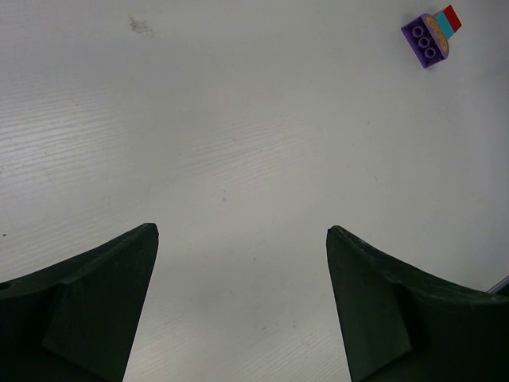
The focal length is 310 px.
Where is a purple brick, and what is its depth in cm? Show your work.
Location: (426, 39)
Opposite edges: (415, 19), (439, 61)
Size in the image = sqrt((439 - 415)**2 + (61 - 19)**2) = 48 px
Actual size ~ 6.1 cm
Depth = focal length * actual size / size in the image = 310 * 6.1 / 48 = 39.4 cm
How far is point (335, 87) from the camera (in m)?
0.358
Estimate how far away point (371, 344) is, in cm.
9.3
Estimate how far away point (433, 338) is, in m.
0.061
